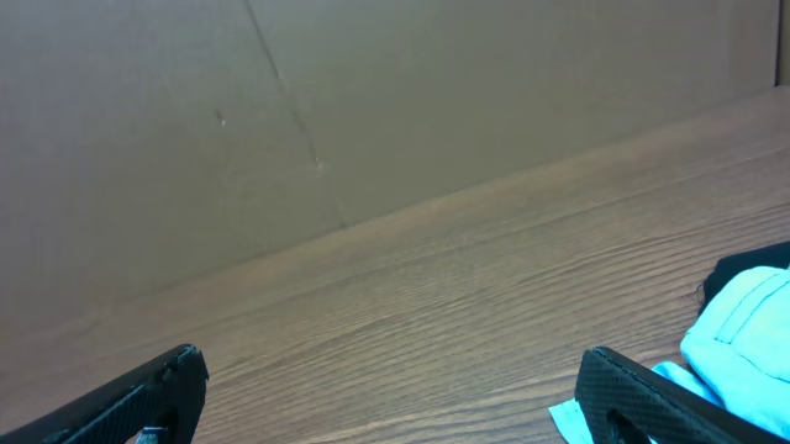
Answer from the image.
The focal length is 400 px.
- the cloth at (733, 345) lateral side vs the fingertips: right
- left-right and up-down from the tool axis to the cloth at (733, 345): right by 0.206 metres, down by 0.097 metres
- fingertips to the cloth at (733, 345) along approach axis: 0.116 metres
